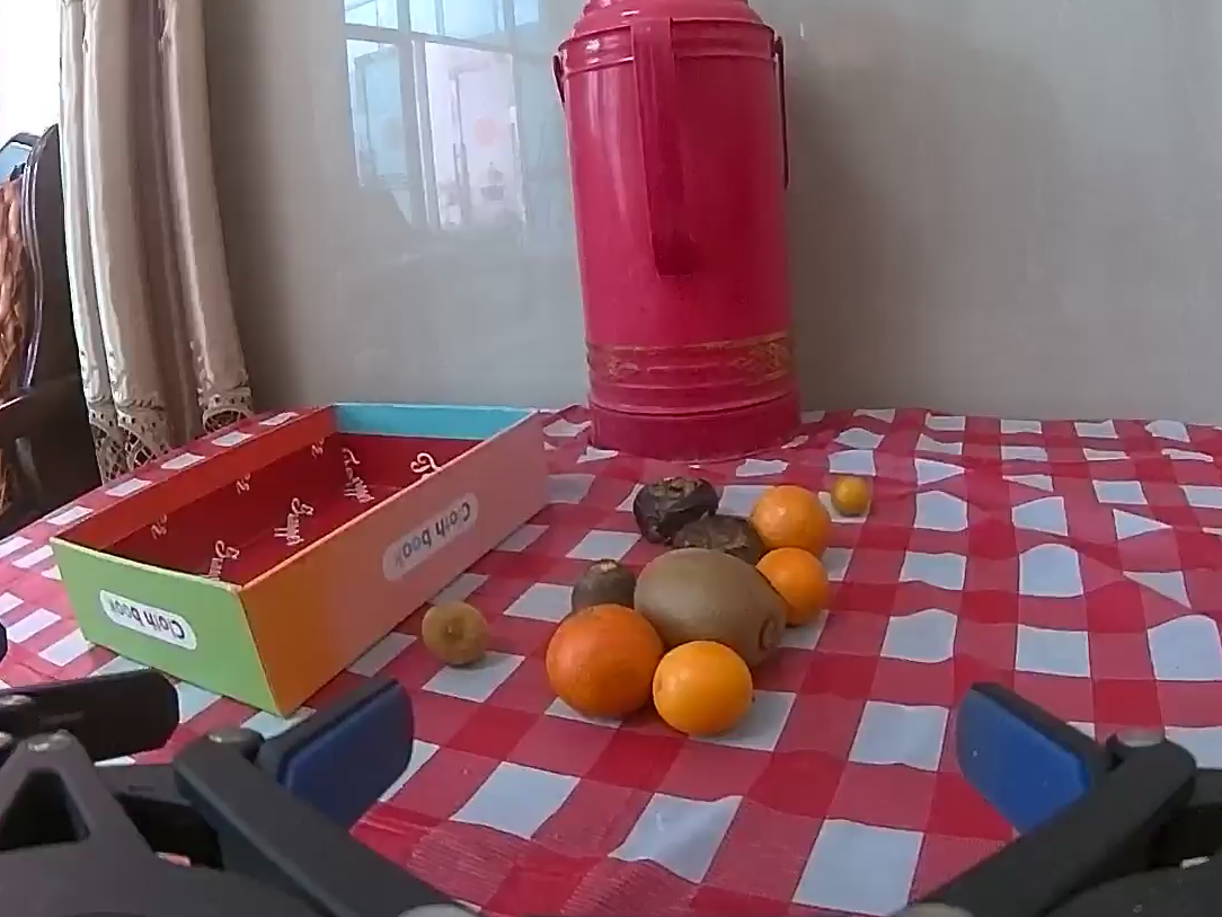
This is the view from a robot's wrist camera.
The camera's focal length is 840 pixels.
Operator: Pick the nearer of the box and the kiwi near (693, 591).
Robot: the kiwi
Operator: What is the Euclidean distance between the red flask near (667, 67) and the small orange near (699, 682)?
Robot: 342 millimeters
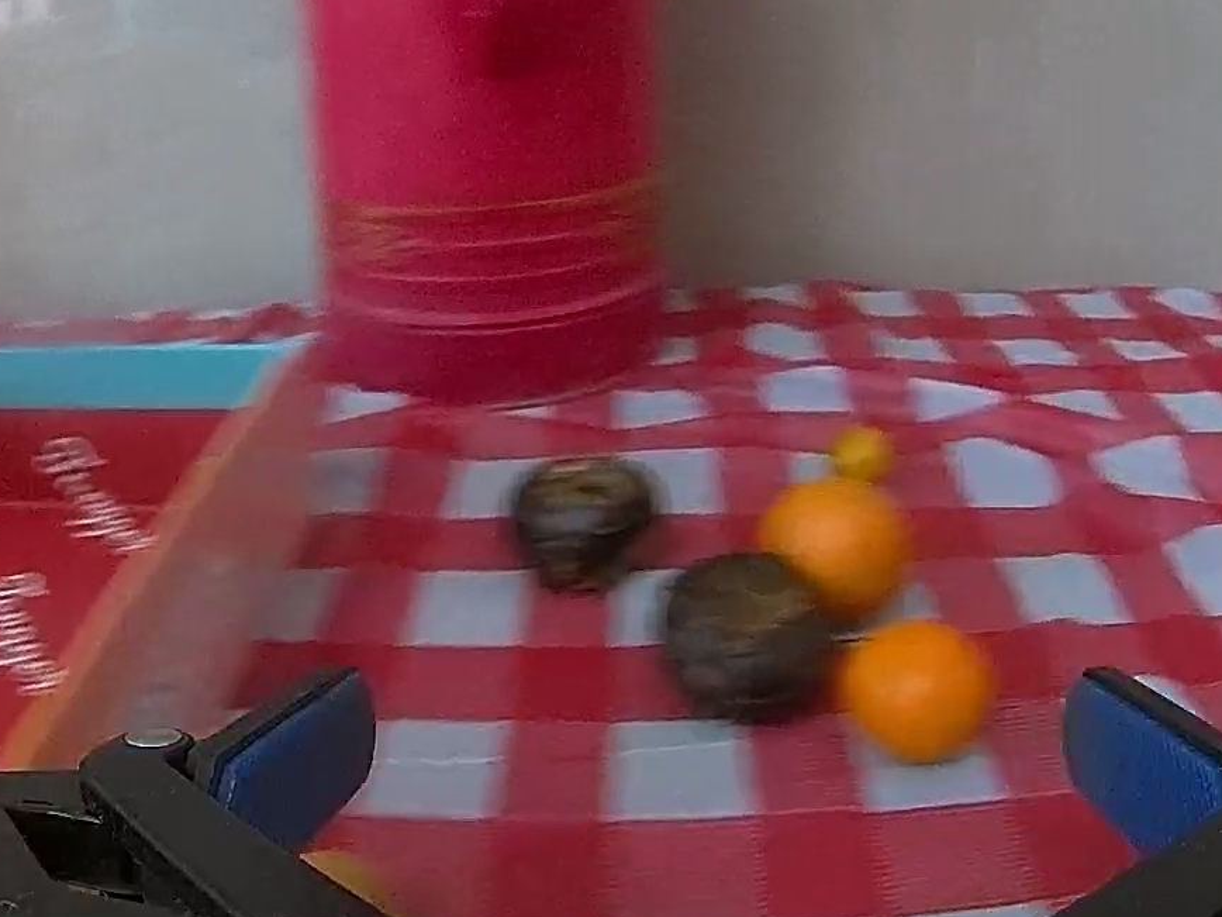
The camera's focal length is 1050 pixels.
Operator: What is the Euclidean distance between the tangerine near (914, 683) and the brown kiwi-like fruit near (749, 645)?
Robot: 40 millimeters
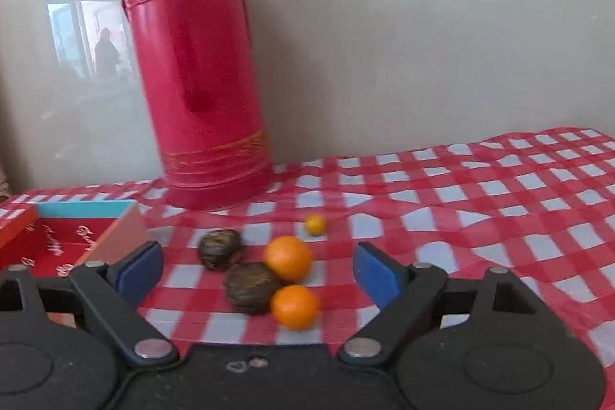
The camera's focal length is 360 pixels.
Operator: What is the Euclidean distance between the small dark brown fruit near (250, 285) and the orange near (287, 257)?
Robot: 37 millimeters
